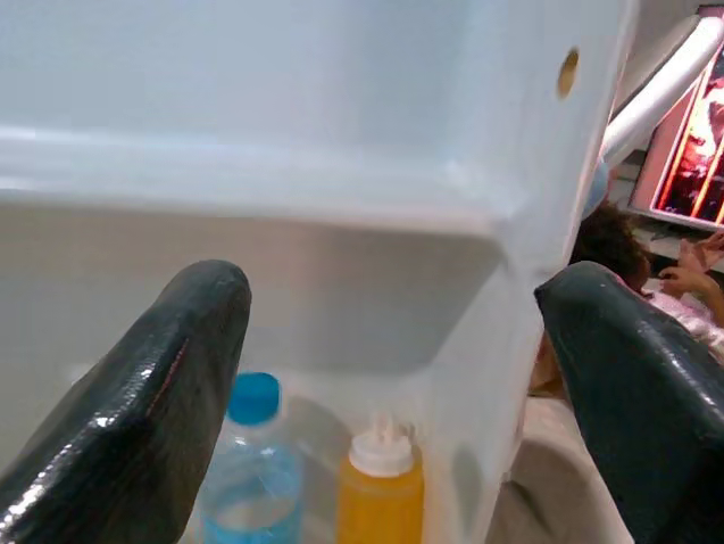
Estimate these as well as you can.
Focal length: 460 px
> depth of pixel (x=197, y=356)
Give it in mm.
Looks like 69 mm.
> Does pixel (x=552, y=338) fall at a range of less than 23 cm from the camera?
yes
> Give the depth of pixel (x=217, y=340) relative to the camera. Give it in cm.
7.6 cm from the camera.
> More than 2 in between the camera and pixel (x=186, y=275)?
yes
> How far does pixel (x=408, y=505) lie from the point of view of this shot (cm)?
That's 24.9 cm.
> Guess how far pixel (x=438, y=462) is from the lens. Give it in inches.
That's 10.1 in.
